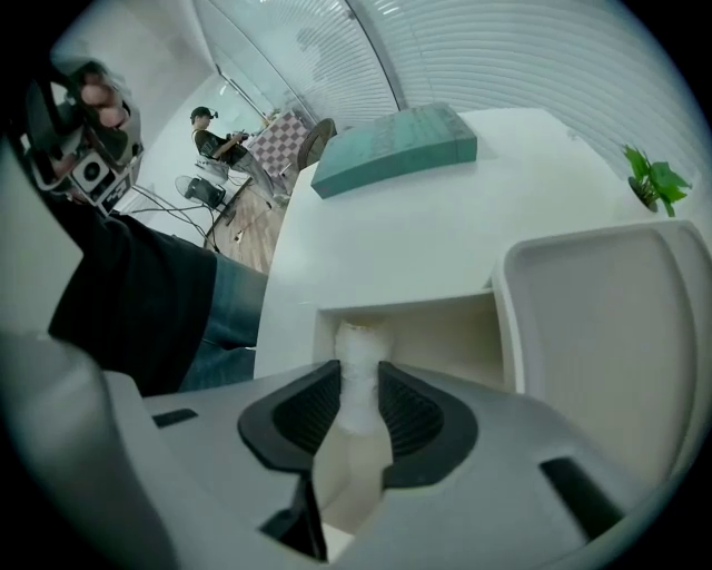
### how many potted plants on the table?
just one

### Now find how far the box at pixel (445, 324) is from pixel (237, 220). (in m) Number only.
4.435

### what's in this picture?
A gripper with black fingers holds a whitish cylindrical item over an open compartment on a white table, with a teal box-like object and a green plant nearby, a person standing at the left and another person seated in the background.

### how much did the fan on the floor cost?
can't tell from the photo

